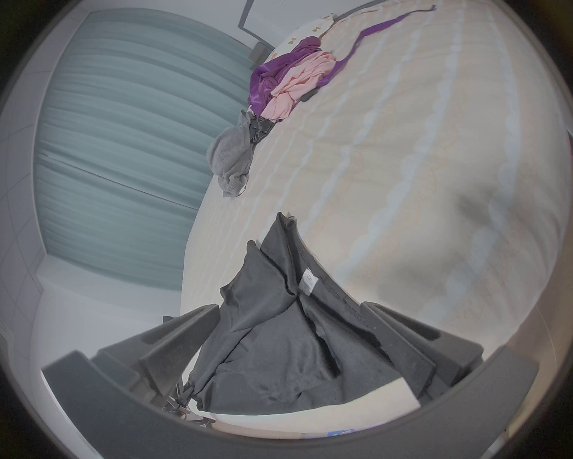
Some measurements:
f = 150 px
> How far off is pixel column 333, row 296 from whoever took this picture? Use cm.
Roughly 13.3 centimetres.
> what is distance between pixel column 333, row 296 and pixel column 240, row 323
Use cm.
Roughly 17.1 centimetres in a straight line.
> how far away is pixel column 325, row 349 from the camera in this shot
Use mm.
Around 113 millimetres.
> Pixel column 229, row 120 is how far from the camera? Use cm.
122.5 centimetres or so.
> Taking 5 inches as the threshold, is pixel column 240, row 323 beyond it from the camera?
Yes
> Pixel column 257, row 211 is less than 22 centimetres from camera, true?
No
